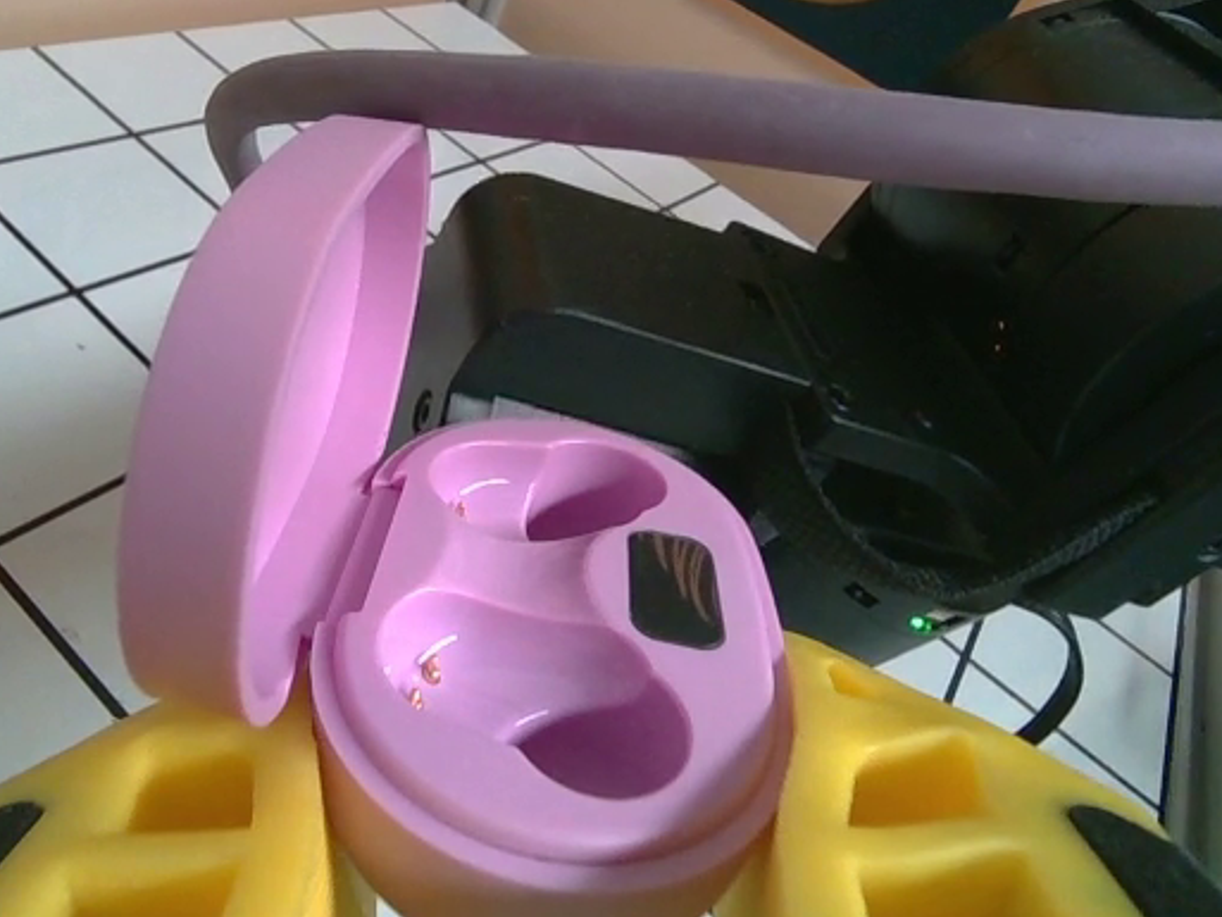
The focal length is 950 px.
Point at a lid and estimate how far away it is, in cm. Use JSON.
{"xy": [287, 337], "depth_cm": 6.1}
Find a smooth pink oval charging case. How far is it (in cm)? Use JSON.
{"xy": [530, 610], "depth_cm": 8.1}
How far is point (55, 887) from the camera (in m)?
0.057
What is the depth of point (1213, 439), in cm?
11.9
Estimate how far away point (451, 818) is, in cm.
6.2
